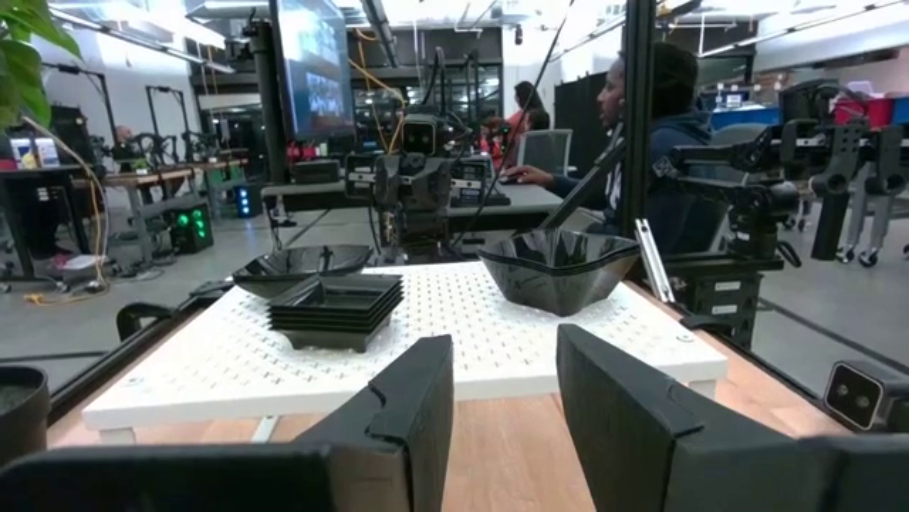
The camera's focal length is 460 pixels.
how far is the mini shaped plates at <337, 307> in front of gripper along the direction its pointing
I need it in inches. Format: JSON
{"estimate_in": 5.4}
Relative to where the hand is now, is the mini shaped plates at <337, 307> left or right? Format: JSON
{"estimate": "left"}
